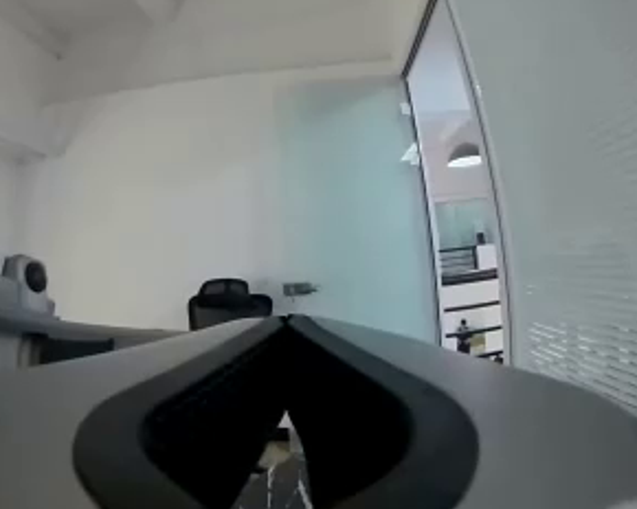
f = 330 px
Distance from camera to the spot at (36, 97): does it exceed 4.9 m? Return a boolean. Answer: false
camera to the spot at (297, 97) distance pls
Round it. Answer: 2.2 m
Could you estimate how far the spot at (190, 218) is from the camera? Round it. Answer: 2.2 m
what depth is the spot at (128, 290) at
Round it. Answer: 2.3 m
